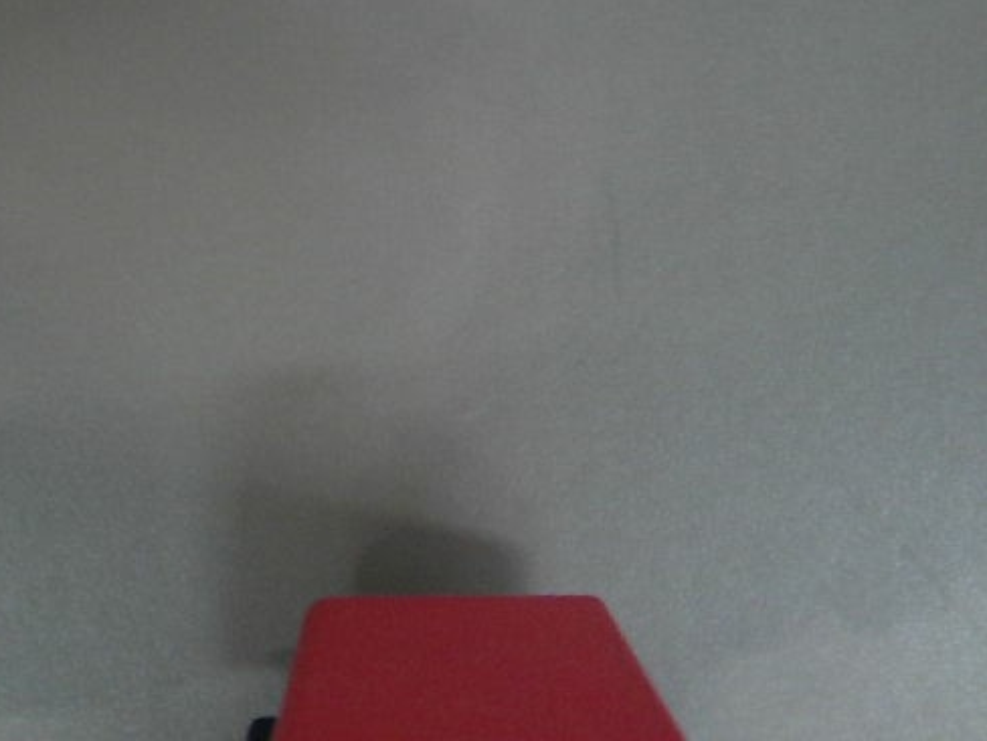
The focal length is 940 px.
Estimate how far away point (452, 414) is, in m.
0.173
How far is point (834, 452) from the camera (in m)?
0.177
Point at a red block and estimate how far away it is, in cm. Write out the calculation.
Pixel: (391, 669)
Edges: (294, 669), (642, 669)
Apparent span = 642 - 294 = 348 px
Real span ≈ 4.7 cm
Depth = focal length * real span / apparent span = 940 * 4.7 / 348 = 12.7 cm
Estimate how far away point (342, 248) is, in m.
0.173
